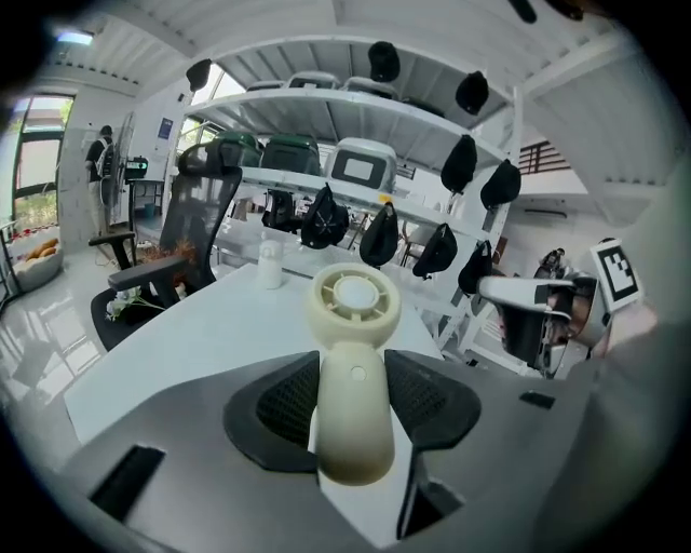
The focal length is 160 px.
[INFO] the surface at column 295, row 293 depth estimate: 0.47 m
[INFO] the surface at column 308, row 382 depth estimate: 0.08 m
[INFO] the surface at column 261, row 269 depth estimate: 0.42 m
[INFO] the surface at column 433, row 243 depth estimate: 0.60 m
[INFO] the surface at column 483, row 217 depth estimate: 0.97 m
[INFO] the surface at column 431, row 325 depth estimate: 1.04 m
